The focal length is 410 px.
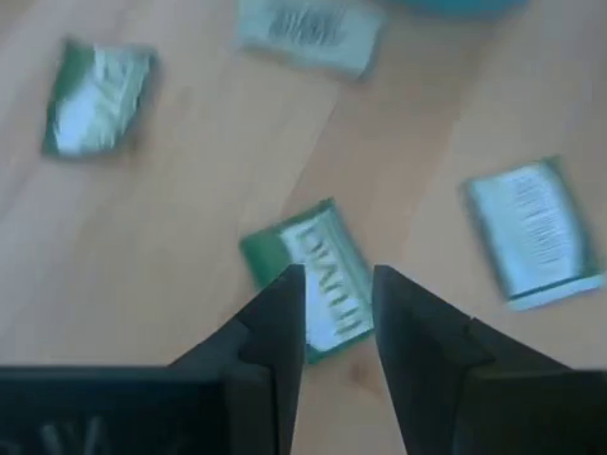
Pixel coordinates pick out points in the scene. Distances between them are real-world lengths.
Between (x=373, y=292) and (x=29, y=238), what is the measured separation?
117 mm

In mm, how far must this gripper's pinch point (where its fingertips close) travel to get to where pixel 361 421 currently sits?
47

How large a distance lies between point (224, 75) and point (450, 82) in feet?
0.289

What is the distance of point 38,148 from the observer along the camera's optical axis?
0.478 feet

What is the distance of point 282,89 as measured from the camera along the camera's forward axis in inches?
6.16

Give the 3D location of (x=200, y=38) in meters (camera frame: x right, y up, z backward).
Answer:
(-0.041, 0.074, -0.160)

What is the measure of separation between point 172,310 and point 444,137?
4.55 inches

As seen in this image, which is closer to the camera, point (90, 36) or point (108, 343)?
point (108, 343)

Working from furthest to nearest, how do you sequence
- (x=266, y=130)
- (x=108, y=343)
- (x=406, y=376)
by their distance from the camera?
(x=266, y=130) > (x=108, y=343) > (x=406, y=376)

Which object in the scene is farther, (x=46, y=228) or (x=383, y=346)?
(x=46, y=228)

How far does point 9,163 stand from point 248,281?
0.315ft

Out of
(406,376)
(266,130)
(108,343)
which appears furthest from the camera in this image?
(266,130)

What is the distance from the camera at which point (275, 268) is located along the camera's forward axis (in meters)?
0.137

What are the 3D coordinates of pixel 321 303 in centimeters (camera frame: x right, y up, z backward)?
(0.6, -2.5, -13.3)

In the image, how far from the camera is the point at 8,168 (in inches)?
5.64

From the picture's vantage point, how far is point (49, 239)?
138 millimetres

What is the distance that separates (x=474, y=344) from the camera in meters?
0.067

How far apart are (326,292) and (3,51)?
154 mm

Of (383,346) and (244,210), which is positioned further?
(244,210)

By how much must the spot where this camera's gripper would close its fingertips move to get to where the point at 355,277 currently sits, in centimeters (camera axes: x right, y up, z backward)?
(0.8, 0.2, -2.8)

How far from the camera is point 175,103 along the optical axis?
0.152m

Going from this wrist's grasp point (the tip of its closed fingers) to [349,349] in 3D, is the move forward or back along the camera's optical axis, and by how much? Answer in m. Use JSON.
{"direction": "forward", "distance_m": 0.024}

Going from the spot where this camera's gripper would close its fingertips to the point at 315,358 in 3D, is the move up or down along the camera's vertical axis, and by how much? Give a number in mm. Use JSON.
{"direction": "down", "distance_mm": 23}

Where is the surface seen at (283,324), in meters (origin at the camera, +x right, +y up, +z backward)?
(-0.004, -0.017, -0.074)

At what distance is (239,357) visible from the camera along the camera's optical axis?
61 mm

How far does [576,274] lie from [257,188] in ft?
0.381

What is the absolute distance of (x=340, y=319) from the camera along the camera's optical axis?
13.3cm
